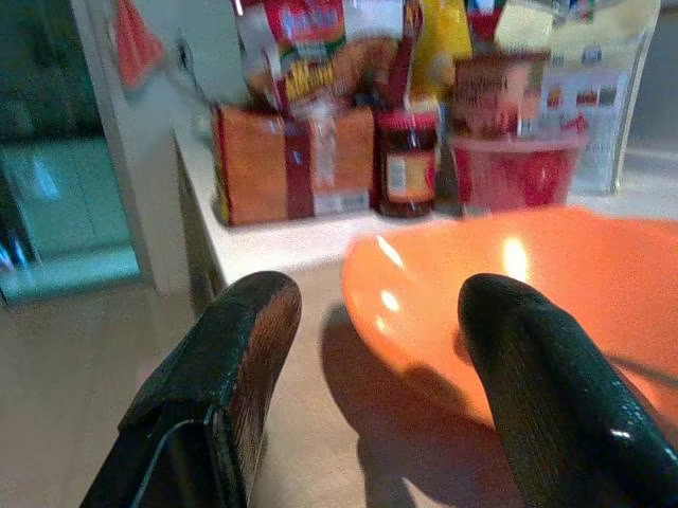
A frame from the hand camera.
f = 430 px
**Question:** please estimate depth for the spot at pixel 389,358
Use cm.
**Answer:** 15.3cm.

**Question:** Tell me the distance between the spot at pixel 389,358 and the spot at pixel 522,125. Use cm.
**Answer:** 34.8cm.

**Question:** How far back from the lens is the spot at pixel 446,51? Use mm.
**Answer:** 487mm.

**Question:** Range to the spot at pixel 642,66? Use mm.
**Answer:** 453mm.

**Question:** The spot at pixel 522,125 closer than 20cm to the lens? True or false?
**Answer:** False.

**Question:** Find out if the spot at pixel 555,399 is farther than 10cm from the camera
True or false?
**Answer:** False.

